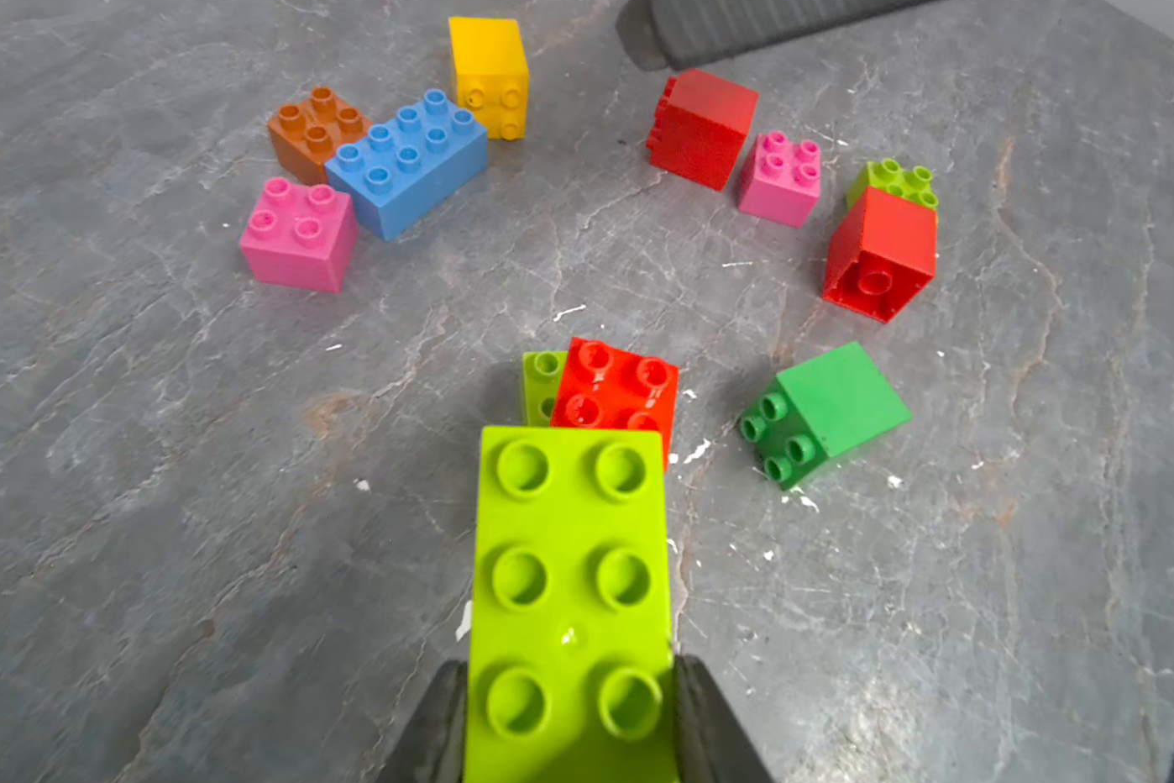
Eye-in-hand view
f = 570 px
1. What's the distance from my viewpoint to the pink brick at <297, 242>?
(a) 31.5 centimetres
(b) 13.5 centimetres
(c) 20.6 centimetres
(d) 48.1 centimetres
c
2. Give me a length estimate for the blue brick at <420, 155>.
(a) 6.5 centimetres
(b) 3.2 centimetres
a
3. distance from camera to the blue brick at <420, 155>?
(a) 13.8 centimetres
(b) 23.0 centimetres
b
